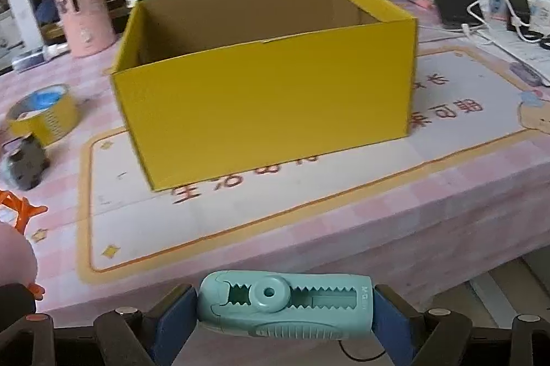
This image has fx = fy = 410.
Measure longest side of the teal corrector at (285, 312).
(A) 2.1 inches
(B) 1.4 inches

(A) 2.1 inches

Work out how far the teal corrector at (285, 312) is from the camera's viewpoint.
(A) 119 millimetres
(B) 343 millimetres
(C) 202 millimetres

(A) 119 millimetres

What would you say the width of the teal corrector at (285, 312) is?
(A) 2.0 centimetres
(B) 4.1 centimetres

(A) 2.0 centimetres

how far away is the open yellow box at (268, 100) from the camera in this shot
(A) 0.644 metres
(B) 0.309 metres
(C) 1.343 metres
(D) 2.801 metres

(B) 0.309 metres

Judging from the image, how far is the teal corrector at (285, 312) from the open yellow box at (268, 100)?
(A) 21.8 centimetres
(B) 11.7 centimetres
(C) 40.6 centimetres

(A) 21.8 centimetres

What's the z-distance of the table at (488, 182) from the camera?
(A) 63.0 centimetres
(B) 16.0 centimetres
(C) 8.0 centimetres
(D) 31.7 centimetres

(D) 31.7 centimetres

